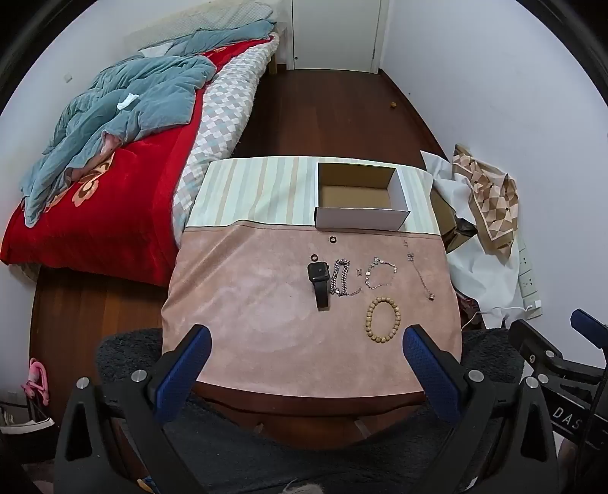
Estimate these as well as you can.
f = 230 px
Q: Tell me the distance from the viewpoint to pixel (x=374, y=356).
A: Maybe 36.6cm.
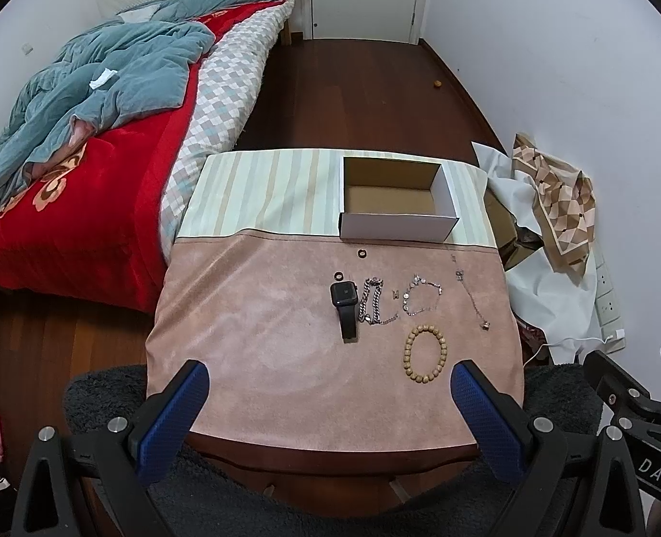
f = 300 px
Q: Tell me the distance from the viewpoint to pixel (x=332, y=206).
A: Maybe 50.3cm.
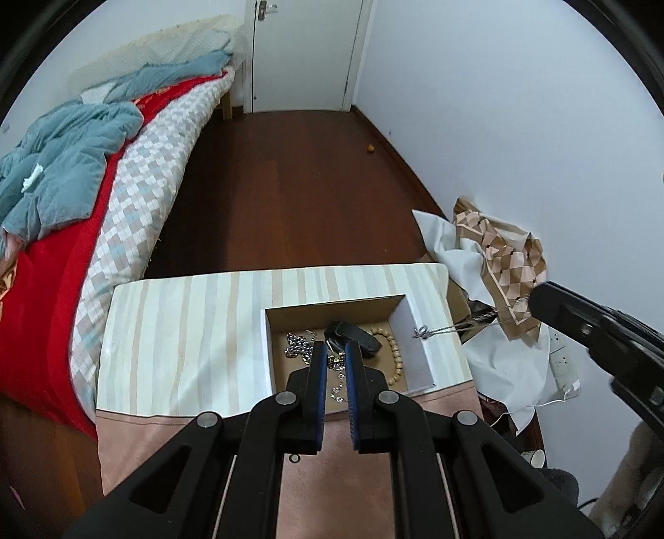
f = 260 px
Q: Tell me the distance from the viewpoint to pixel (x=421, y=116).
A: Maybe 109.9cm.
